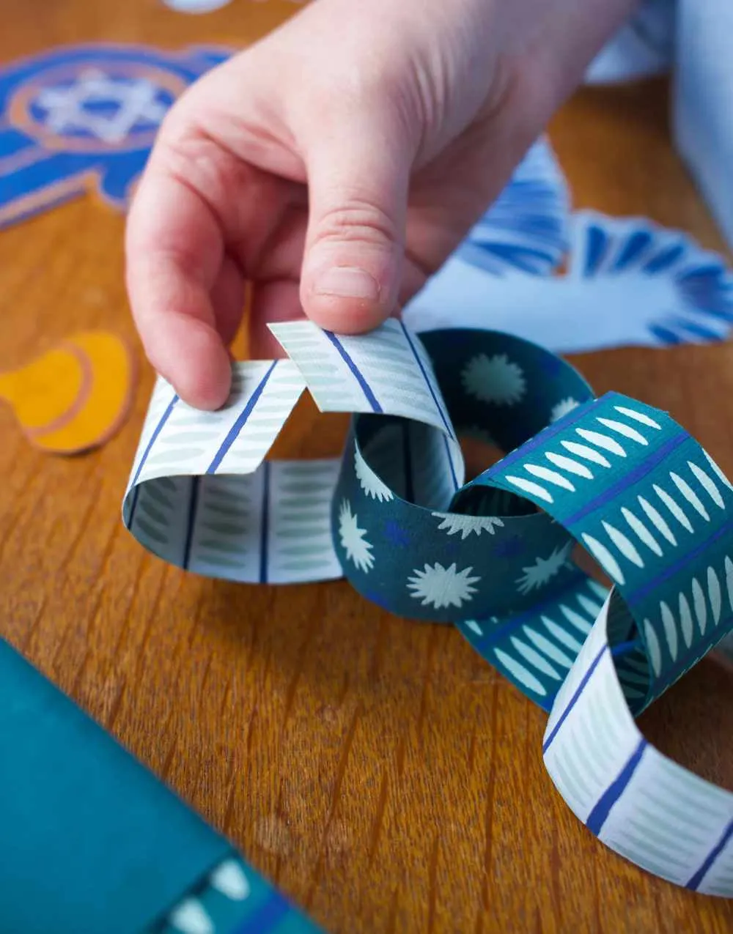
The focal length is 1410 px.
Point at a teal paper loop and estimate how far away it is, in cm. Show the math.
Pixel: (426, 486)
Edges: (410, 617), (511, 337)
Size in the image = √((511 − 410)² + (617 − 337)²) = 298 px
Actual size ≈ 7.0 cm
Distance from the camera = focal length × actual size / size in the image = 1410 × 7.0 / 298 = 33.1 cm
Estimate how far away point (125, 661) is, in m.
0.318
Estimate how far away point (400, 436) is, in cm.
35.7
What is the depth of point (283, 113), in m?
0.353
